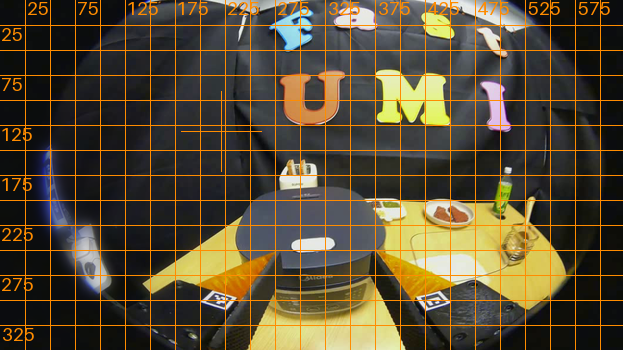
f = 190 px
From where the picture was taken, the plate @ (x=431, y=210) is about 0.538 m away.
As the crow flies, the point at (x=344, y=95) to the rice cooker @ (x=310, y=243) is 0.702 m.
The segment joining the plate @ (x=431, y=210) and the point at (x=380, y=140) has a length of 0.379 m.
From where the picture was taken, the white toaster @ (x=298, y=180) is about 0.546 m away.
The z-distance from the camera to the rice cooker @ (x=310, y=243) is 0.208 m.
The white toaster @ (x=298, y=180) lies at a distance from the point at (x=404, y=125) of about 0.505 m.
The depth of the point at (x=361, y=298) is 0.207 m.
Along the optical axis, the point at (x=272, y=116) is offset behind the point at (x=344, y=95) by 0.109 m.
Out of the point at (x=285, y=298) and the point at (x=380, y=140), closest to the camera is the point at (x=285, y=298).
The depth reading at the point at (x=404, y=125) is 0.679 m.
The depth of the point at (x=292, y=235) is 0.227 m.
